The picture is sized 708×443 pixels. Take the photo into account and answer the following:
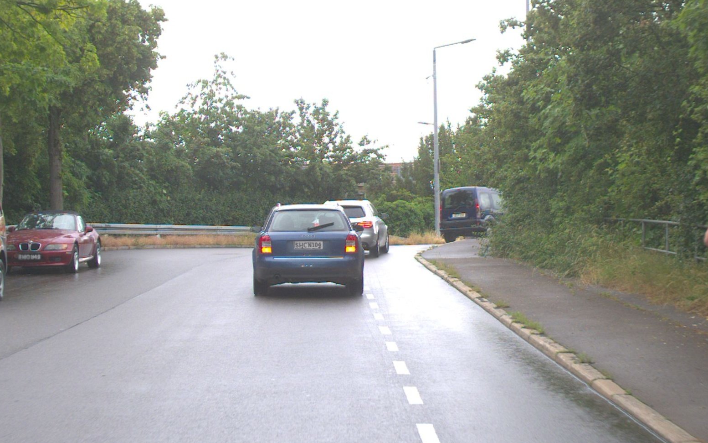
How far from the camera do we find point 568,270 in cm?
2759

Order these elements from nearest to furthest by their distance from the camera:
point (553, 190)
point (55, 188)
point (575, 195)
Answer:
point (575, 195) < point (553, 190) < point (55, 188)

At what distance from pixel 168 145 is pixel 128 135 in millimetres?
4146

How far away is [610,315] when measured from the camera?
19.3 m

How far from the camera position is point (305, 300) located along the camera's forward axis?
23565 mm

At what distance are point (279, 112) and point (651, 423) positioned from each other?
52.7m

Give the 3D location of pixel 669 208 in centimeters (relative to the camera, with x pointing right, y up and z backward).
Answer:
(518, 21, -2572)

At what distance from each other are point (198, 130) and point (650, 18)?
40915 mm

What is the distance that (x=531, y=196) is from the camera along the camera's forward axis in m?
41.3

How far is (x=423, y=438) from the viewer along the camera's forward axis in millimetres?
10277

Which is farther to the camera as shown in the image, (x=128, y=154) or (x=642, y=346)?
(x=128, y=154)

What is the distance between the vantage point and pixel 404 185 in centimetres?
7481

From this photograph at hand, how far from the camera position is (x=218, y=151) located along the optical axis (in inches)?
2313

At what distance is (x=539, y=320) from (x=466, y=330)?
0.89 m

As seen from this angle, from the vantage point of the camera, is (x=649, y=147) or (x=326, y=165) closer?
(x=649, y=147)

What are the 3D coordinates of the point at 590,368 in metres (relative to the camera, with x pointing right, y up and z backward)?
(2.12, -1.31, -14.03)

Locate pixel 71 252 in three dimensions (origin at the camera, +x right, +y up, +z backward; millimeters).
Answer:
(-5786, -623, -31889)

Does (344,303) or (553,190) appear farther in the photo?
(553,190)

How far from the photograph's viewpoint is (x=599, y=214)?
27.0 m

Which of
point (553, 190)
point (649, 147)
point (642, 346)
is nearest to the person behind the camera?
point (642, 346)

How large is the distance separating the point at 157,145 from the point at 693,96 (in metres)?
35.6

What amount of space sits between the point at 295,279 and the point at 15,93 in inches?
541

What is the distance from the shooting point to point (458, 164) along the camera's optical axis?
74271mm
